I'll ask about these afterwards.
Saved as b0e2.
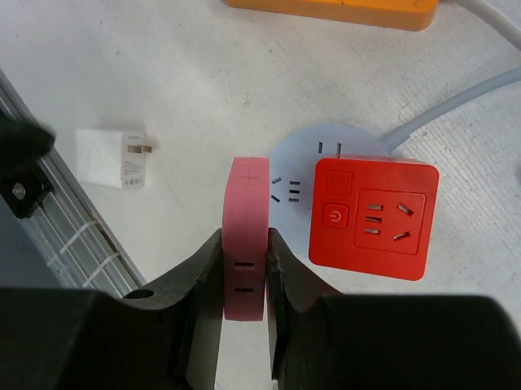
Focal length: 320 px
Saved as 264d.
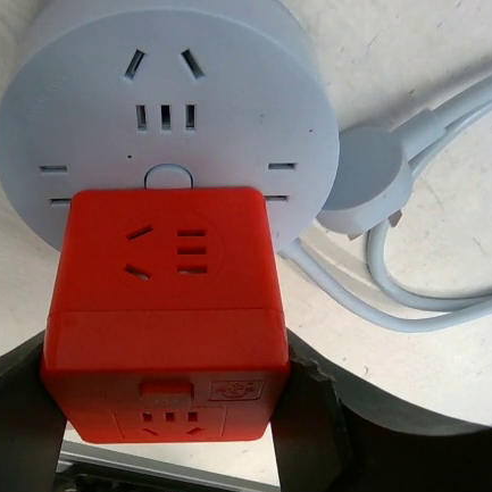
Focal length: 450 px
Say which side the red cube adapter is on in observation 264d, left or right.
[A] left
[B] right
A

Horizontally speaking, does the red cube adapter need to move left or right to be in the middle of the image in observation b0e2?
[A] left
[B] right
A

